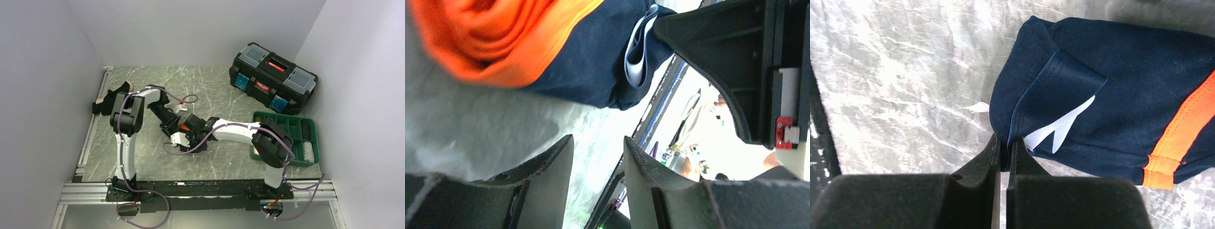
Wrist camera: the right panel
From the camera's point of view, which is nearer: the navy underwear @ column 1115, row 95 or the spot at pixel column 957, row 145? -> The closer one is the navy underwear @ column 1115, row 95.
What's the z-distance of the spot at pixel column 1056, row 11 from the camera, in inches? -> It's 5 in away.
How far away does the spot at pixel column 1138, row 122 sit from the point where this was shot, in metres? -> Around 0.14 m.
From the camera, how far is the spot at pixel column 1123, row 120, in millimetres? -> Around 142 mm.
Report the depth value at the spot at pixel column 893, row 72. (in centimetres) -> The depth is 14 cm.
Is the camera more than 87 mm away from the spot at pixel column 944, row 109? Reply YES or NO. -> YES
